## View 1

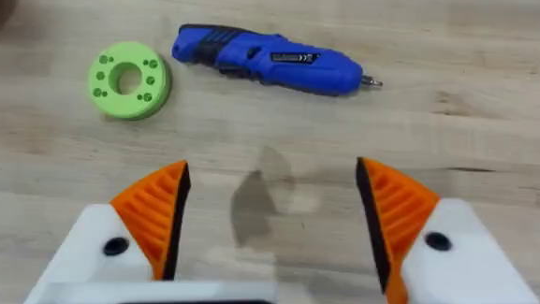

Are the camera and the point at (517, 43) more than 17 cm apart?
yes
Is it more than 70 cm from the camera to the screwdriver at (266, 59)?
no
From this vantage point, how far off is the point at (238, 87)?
about 38.9 cm
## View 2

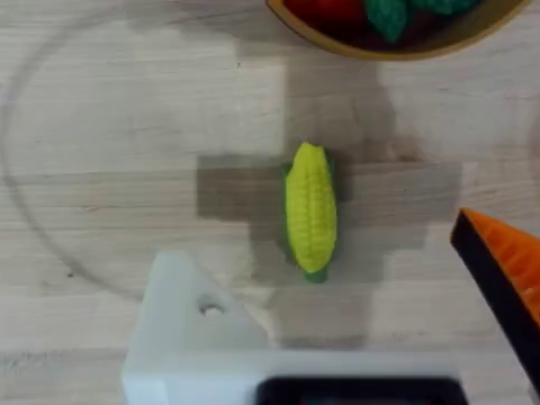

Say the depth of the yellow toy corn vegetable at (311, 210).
about 25.8 cm
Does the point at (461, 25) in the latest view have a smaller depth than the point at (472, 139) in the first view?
yes
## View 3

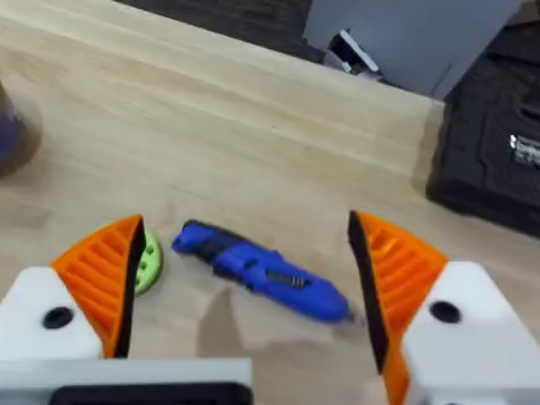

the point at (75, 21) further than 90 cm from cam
no
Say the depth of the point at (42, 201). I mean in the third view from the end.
about 38.4 cm
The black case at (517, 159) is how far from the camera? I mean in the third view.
about 49.9 cm
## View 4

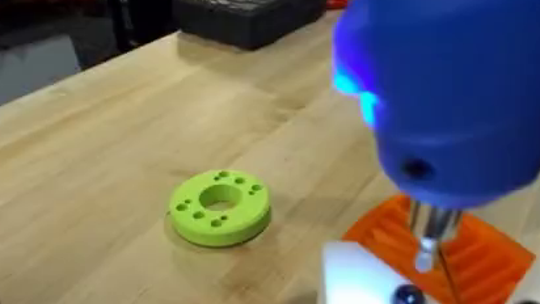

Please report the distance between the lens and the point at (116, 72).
about 69.5 cm
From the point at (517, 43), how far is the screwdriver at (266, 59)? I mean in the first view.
about 28.2 cm
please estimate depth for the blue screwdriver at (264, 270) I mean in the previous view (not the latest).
about 44.2 cm
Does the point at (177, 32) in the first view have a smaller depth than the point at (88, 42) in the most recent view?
yes
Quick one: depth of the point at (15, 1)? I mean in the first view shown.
about 41.4 cm
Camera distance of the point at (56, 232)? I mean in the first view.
about 38.0 cm
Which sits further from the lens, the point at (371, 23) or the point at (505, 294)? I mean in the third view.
the point at (371, 23)
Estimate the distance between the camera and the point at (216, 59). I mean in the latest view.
about 73.3 cm
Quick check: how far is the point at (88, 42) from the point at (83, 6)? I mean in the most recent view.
about 43.5 cm
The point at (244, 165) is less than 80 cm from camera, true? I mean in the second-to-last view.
yes
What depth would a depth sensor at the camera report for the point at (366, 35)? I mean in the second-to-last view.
about 147.7 cm
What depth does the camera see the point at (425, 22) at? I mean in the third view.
about 131.4 cm
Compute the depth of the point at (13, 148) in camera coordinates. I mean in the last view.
about 53.6 cm
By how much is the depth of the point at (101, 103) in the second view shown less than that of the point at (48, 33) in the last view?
127.9 cm
